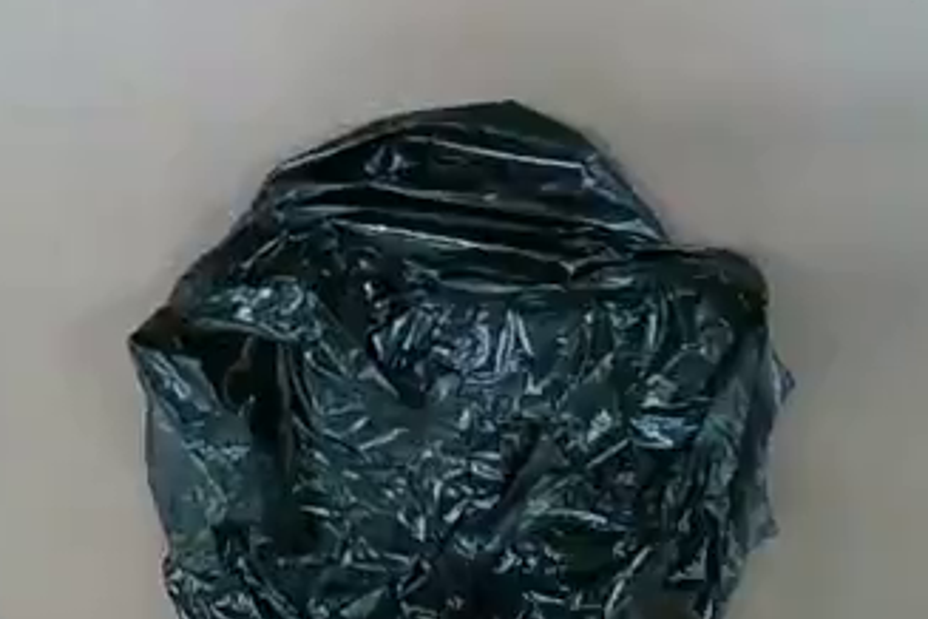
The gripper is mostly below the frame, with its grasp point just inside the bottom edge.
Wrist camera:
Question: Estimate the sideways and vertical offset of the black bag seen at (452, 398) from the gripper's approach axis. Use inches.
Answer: Move 1.9 in right and 3.4 in down.

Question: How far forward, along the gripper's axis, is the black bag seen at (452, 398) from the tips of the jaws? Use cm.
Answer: 42.9 cm in the pointing direction.

